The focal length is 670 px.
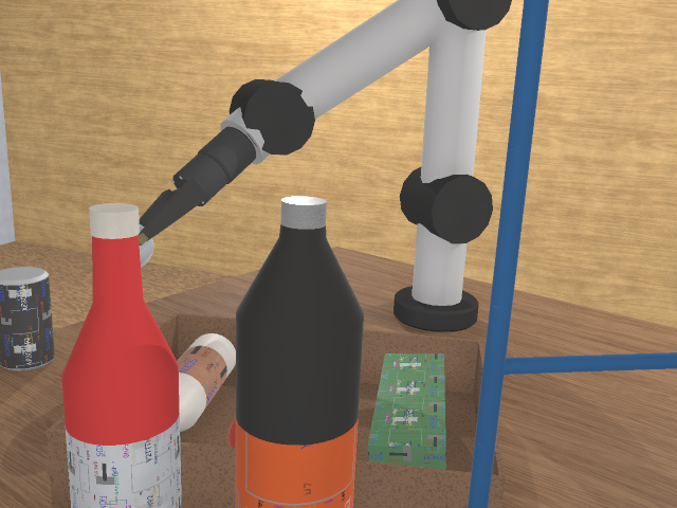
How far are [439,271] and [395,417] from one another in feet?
1.464

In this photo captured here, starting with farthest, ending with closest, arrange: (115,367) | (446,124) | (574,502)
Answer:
1. (446,124)
2. (574,502)
3. (115,367)

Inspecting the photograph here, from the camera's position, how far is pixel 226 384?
85.1 centimetres

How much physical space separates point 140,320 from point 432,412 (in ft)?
1.048

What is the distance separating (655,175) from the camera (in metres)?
2.620

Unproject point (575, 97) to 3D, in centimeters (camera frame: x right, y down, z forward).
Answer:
(96.5, -63.4, 265.8)

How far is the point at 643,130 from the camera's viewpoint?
2597 mm

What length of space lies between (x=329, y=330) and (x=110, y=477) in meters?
0.178

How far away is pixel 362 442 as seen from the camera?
0.729 meters

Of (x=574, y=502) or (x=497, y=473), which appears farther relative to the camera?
(x=574, y=502)

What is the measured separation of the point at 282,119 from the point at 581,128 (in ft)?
6.629

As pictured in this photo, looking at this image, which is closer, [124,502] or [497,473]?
[124,502]

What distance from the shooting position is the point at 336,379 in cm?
44.0

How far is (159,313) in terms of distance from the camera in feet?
3.562

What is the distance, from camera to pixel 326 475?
45.6 cm

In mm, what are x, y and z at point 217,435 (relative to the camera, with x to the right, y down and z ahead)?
(-132, 198, 735)

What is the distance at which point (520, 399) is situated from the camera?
845 mm
